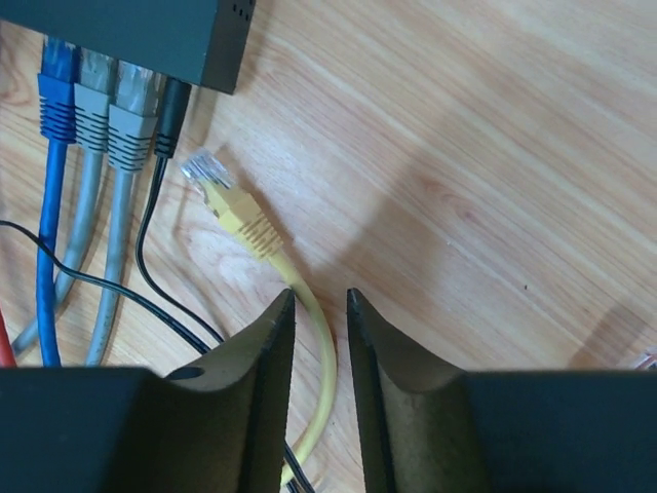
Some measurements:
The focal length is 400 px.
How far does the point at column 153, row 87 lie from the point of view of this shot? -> About 0.13 meters.
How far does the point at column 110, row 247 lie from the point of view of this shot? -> About 0.16 meters.
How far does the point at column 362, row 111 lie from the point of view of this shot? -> About 0.13 meters.
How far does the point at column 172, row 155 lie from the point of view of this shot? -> About 0.14 meters.
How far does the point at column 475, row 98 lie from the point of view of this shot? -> About 0.13 meters.
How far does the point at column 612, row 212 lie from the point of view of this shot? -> About 0.13 meters.
